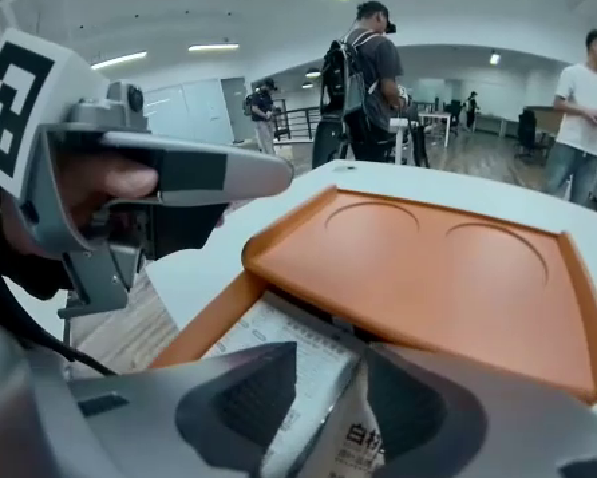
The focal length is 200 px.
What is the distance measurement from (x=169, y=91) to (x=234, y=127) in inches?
77.00

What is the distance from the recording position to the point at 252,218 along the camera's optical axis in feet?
1.27

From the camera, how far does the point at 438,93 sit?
11.605ft

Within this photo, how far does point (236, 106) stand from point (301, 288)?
21.390ft

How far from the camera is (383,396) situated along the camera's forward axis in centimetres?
7.9

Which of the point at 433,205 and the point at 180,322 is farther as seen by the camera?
the point at 180,322

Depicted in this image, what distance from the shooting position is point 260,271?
147mm

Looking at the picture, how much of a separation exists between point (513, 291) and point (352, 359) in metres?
0.11

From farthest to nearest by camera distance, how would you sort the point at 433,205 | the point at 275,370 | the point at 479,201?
the point at 479,201 > the point at 433,205 > the point at 275,370

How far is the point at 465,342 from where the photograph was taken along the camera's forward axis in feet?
0.22

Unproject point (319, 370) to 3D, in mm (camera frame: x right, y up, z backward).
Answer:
(11, -79, -109)

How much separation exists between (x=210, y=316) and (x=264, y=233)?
74 mm

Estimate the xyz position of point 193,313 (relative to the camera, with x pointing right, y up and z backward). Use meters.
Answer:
(-0.121, -0.083, -0.214)

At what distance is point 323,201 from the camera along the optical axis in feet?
0.69

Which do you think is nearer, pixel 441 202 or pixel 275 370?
pixel 275 370

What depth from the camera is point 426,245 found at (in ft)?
0.42

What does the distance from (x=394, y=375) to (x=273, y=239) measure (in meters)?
0.13

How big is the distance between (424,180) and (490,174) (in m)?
3.09

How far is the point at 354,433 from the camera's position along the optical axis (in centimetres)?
9.1

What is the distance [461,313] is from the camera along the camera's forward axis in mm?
79

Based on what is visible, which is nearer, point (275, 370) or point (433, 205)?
point (275, 370)

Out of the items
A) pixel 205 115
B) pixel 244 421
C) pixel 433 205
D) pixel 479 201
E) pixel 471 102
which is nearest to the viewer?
pixel 244 421

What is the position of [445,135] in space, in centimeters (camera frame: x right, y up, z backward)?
(330.9, 246.0, -366.4)
